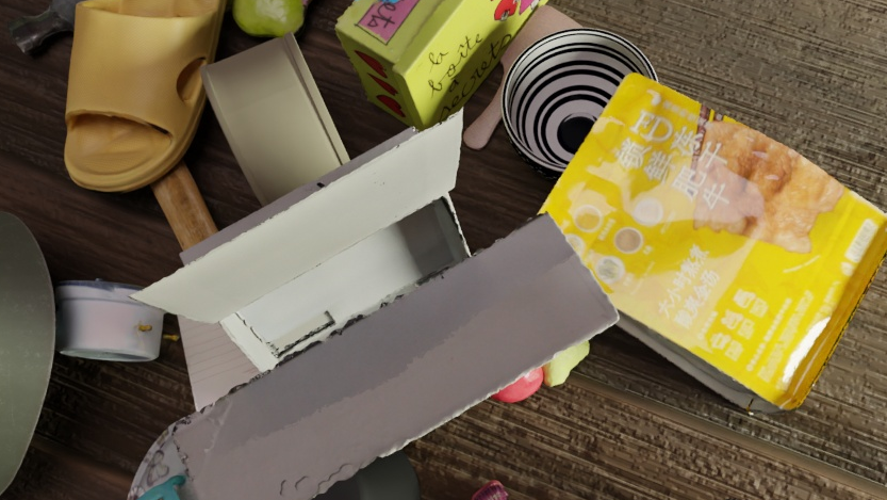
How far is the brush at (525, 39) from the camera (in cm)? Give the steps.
Edges: (564, 13), (463, 140)
Real span across the view ≈ 13.5 cm
Span in the image = √((564 - 463)² + (140 - 13)²) = 162 px
Focal length ≈ 980 px
Depth = focal length · real span / span in the image = 980 · 13.5 / 162 = 81.7 cm
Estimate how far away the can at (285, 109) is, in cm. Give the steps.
Edges: (243, 51), (305, 184)
Real span across the view ≈ 11.3 cm
Span in the image = √((305 - 243)² + (184 - 51)²) = 147 px
Depth = focal length · real span / span in the image = 980 · 11.3 / 147 = 75.3 cm
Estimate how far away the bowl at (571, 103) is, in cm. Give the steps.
Edges: (519, 154), (633, 43)
Real span across the view ≈ 12.5 cm
Span in the image = √((633 - 519)² + (154 - 43)²) = 159 px
Depth = focal length · real span / span in the image = 980 · 12.5 / 159 = 77.0 cm
